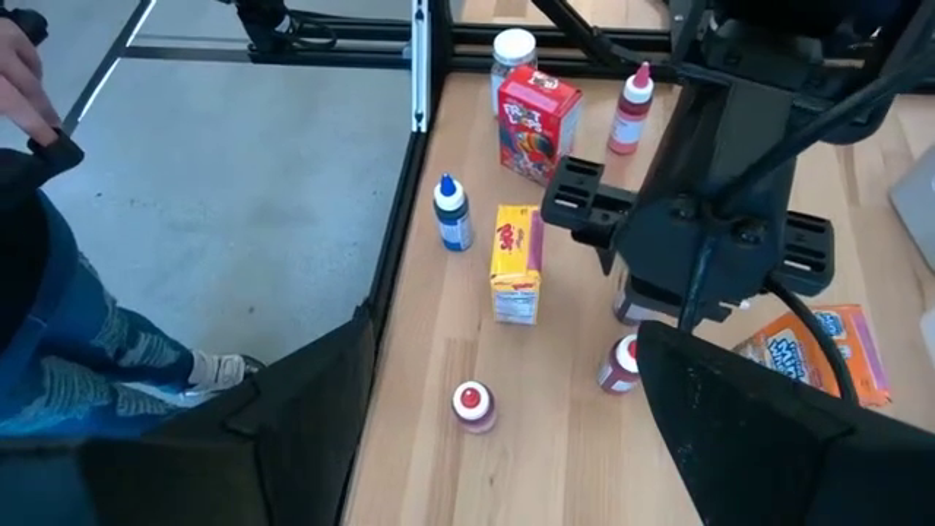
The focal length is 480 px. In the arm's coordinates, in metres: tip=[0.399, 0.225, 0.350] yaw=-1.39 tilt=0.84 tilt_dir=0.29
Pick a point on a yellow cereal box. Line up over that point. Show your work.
Yellow cereal box: pixel (517, 238)
Spot straight below the gripper: (523, 462)
Error right in the image ≈ 0.004 m
Error up in the image ≈ 0.158 m
Image right, in the arm's axes = (cos(yaw), sin(yaw)) = (cos(-1.39), sin(-1.39)) = (0.180, -0.984)
Image up, in the arm's axes = (-sin(yaw), cos(yaw)) = (0.984, 0.180)
Move = error right × image right + error up × image up = 0.004 × (0.180, -0.984) + 0.158 × (0.984, 0.180) = (0.156, 0.025) m
Target = tip + move = (0.399, 0.225) + (0.156, 0.025) = (0.555, 0.250) m
Distance to move = √(0.156² + 0.025²) = 0.158 m
Already lined up (within 0.02 m)? 0.158 ≥ 0.02, so no
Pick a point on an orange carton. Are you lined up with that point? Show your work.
Orange carton: pixel (780, 348)
Spot straight below the gripper: (523, 462)
Error right in the image ≈ 0.208 m
Error up in the image ≈ 0.076 m
Image right, in the arm's axes = (cos(yaw), sin(yaw)) = (cos(-1.39), sin(-1.39)) = (0.180, -0.984)
Image up, in the arm's axes = (-sin(yaw), cos(yaw)) = (0.984, 0.180)
Move = error right × image right + error up × image up = 0.208 × (0.180, -0.984) + 0.076 × (0.984, 0.180) = (0.112, -0.191) m
Target = tip + move = (0.399, 0.225) + (0.112, -0.191) = (0.511, 0.034) m
Distance to move = √(0.112² + (-0.191)²) = 0.221 m
Lined up (within 0.02 m)? 0.221 ≥ 0.02, so no
